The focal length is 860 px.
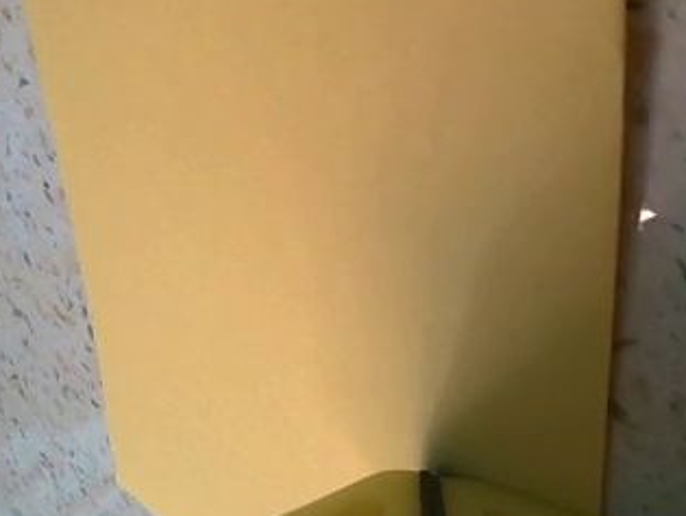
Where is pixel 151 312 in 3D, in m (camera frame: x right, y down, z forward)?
(-0.028, 0.008, 0.129)

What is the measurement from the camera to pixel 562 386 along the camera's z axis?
0.074m

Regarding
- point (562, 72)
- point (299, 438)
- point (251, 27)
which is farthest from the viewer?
point (299, 438)

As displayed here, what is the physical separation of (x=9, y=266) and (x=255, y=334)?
0.258 ft

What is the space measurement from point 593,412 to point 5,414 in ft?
0.558

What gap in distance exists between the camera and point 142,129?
0.110 meters

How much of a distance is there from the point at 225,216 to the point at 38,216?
0.058 meters

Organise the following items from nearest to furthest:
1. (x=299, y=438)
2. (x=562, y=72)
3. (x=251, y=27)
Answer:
(x=562, y=72)
(x=251, y=27)
(x=299, y=438)

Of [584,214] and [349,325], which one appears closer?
[584,214]

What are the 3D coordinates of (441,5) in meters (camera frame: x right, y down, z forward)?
(0.008, -0.021, 0.068)

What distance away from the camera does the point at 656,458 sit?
0.070 meters

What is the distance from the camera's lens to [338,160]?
8.5 centimetres

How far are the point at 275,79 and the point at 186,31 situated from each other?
15mm

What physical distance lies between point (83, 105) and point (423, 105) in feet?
0.207

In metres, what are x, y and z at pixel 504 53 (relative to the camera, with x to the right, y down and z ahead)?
(0.013, -0.016, 0.065)

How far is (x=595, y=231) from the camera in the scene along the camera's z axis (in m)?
0.065

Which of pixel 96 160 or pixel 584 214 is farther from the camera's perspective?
pixel 96 160

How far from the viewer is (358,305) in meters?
0.092

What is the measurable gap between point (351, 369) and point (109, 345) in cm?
6.2

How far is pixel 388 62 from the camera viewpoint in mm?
75

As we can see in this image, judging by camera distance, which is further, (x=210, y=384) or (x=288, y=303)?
(x=210, y=384)

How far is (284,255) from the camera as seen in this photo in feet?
0.322

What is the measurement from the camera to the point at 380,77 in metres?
0.076
